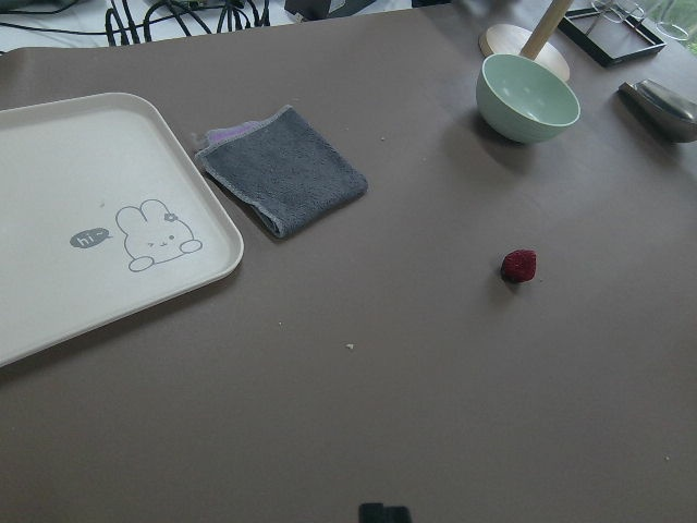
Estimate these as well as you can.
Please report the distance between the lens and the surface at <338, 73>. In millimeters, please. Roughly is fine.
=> 609
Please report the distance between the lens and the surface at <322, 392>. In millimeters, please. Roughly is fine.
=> 379
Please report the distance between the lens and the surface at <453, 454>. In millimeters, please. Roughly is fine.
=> 381
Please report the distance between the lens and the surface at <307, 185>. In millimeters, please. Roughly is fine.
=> 477
